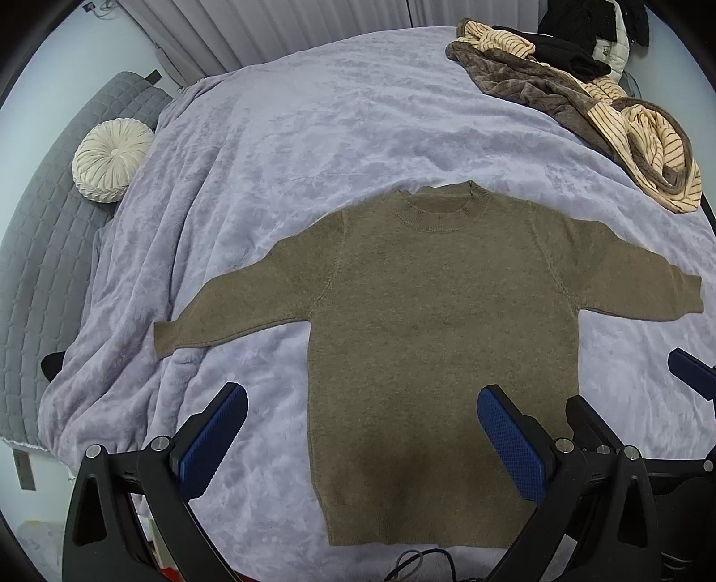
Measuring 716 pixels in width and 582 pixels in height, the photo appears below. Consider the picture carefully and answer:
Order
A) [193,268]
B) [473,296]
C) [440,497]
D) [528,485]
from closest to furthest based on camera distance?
1. [528,485]
2. [440,497]
3. [473,296]
4. [193,268]

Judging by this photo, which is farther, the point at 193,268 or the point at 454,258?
the point at 193,268

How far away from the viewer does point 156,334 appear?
1.561 ft

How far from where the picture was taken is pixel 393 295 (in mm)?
395

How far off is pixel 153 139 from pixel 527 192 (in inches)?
43.82

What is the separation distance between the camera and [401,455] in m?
0.324

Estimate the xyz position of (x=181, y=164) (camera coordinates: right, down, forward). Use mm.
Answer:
(-526, -416, 611)

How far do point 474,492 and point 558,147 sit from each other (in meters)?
0.612

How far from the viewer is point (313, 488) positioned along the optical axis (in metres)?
0.339

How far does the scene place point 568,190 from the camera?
0.354 metres

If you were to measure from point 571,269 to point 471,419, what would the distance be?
0.881 feet

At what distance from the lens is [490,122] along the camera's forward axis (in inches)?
17.27

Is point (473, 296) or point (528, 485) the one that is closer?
point (528, 485)

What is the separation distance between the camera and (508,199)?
14.99 inches

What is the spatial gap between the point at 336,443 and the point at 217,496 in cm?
26.5

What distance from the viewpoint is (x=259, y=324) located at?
432mm

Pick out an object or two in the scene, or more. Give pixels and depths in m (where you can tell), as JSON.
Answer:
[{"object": "olive-brown knit sweater", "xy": [438, 323], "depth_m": 0.369}, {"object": "round cream cushion", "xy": [112, 158]}, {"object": "grey headboard", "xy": [40, 250]}, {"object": "lilac bed cover", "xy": [313, 115], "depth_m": 0.587}]

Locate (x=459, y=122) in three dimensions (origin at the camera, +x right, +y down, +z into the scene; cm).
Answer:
(20.4, -37.8, 45.3)
